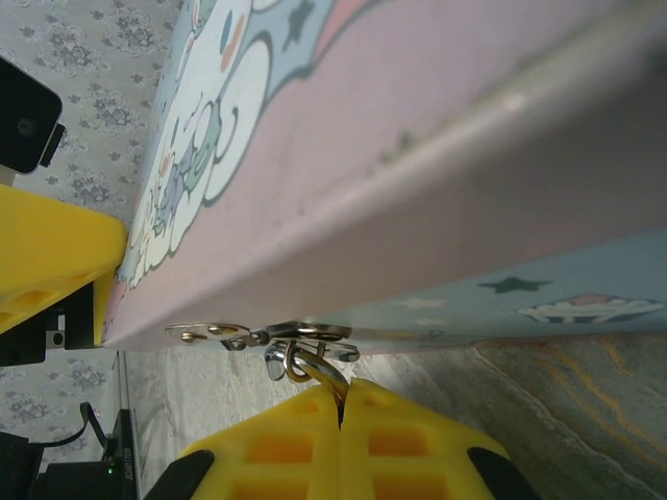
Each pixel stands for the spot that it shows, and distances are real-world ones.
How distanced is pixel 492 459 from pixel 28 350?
0.639ft

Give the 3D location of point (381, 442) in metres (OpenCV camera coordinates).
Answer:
(0.008, 0.034, 0.072)

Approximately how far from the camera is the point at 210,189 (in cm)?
6.2

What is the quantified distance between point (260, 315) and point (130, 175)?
61.6 centimetres

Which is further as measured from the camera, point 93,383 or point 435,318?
point 93,383

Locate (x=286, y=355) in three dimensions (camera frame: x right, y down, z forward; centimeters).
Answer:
(-1.1, 2.3, 8.6)

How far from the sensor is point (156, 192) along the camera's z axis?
0.331ft

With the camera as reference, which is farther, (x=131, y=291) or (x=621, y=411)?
(x=131, y=291)

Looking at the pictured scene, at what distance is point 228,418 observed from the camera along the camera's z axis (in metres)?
0.22

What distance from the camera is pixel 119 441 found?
418 millimetres

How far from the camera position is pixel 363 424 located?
0.235 ft

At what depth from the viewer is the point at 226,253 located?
1.95 inches

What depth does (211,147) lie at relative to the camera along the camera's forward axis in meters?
0.07

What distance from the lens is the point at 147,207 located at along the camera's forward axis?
4.30 inches

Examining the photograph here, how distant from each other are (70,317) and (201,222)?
0.16m

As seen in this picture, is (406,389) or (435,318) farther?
(406,389)
